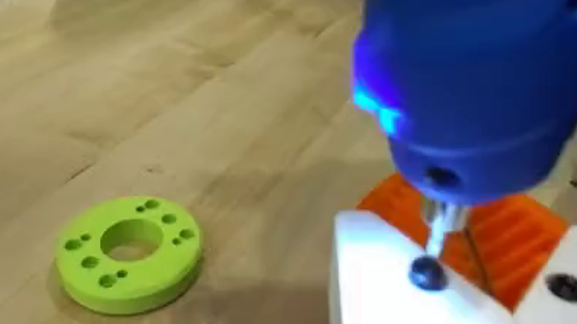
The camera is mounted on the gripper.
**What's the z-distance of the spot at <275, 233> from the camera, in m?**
0.398 m

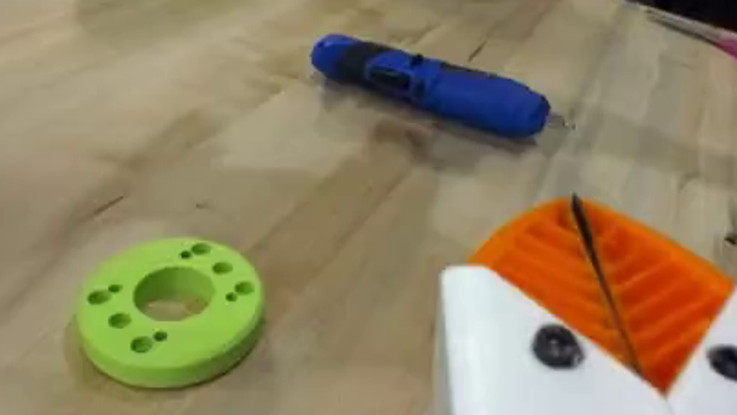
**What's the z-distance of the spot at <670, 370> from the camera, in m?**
0.115 m

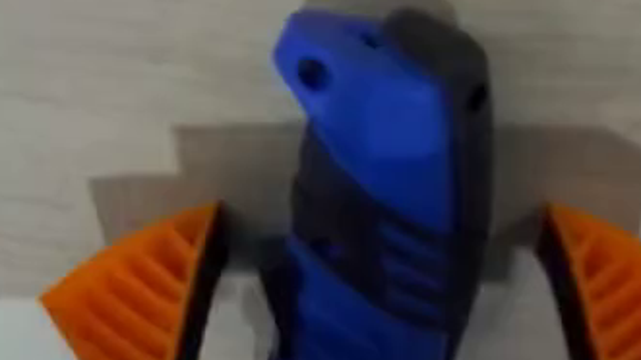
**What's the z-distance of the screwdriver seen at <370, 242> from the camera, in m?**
0.175 m

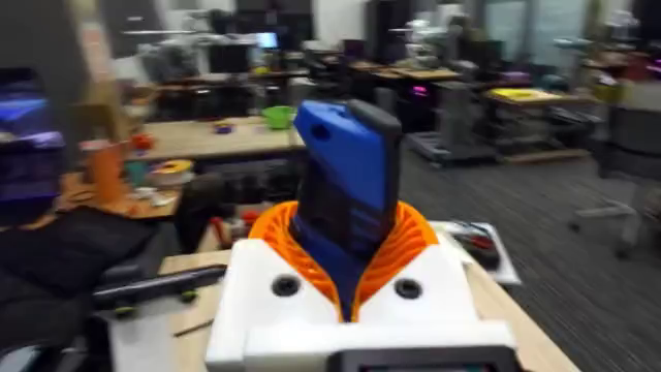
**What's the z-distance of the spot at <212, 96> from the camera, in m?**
3.089 m

